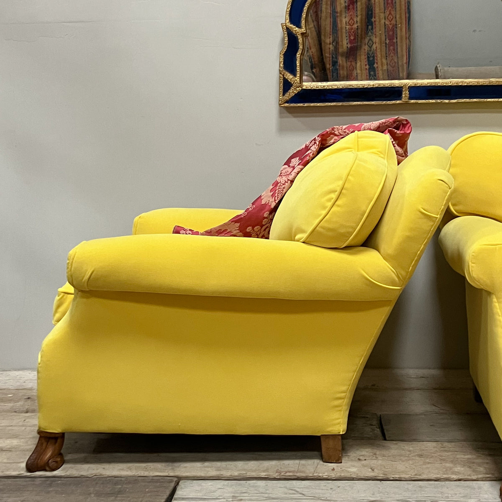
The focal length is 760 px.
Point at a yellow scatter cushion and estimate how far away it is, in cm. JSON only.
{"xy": [339, 193], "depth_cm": 162.3}
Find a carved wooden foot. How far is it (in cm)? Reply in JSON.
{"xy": [47, 452], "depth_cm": 175.9}
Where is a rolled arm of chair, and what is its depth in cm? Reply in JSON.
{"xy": [230, 269], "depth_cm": 162.7}
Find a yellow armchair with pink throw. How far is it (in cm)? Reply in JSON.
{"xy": [240, 308], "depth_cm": 170.0}
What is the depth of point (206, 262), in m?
1.627
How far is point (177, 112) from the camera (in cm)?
236.3
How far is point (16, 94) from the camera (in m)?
2.376
